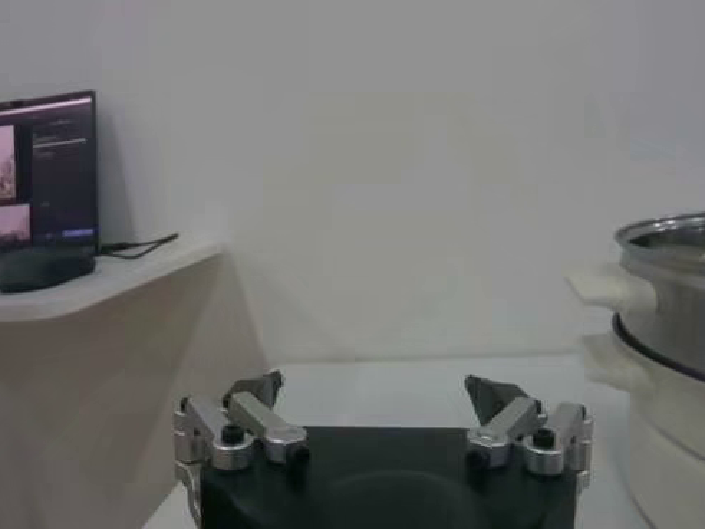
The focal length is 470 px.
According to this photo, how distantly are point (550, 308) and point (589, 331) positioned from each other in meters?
0.064

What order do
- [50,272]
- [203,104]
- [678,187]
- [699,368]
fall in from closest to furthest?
[699,368], [50,272], [678,187], [203,104]

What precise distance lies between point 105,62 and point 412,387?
675 mm

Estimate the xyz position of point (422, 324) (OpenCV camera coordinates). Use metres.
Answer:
(0.107, 0.090, 0.716)

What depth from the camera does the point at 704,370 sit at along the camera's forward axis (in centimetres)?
27.6

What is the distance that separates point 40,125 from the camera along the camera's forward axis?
0.735 m

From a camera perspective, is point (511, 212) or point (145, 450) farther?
point (145, 450)

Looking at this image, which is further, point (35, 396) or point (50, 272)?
point (35, 396)

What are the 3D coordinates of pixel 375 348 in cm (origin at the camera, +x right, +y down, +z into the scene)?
(3.6, 13.1, 73.6)

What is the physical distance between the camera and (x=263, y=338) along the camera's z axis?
76.6 cm

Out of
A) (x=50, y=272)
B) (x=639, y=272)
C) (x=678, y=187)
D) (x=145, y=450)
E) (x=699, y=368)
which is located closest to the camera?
(x=699, y=368)

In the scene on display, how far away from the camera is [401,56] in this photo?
25.88 inches

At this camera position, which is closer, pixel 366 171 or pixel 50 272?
pixel 50 272

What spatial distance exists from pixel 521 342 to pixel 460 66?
0.403 metres

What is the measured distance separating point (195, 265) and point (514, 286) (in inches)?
19.46

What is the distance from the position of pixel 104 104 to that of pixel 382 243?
49.2 cm

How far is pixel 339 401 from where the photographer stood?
62.2 cm

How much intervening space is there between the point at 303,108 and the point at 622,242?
48.9 centimetres

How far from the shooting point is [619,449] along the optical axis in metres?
0.454

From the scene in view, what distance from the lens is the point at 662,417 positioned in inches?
12.41

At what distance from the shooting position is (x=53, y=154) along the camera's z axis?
2.398 ft

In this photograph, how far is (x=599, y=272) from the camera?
0.353 metres

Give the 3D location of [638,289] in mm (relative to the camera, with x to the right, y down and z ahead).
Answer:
(191, 17, 312)
